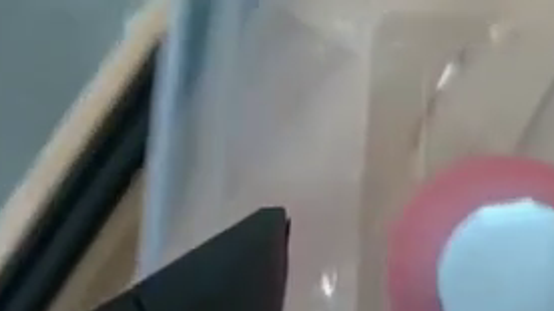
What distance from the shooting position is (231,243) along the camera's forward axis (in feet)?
0.302

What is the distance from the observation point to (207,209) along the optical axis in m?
0.292

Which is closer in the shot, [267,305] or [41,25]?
[267,305]

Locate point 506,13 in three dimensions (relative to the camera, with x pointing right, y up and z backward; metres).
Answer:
(0.100, 0.062, -0.270)

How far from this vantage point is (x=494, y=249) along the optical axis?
4.13 inches

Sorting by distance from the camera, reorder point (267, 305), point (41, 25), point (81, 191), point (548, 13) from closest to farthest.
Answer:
point (267, 305) → point (548, 13) → point (81, 191) → point (41, 25)

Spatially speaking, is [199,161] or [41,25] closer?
[199,161]

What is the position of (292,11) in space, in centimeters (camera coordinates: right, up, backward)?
(0.8, 6.5, -29.2)

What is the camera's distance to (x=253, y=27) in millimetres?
296

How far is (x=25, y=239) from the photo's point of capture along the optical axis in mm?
295

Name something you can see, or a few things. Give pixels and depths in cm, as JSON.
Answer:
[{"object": "maroon-pink paint bottle", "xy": [508, 277], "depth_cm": 10.4}]

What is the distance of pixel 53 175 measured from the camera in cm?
29.7

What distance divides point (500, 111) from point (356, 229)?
8.0cm

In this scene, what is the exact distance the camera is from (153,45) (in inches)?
11.59

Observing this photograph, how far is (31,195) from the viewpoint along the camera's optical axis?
0.993 feet

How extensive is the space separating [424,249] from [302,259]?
16.5 cm

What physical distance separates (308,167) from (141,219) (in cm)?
7.6

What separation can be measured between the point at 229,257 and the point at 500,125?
8.14 inches
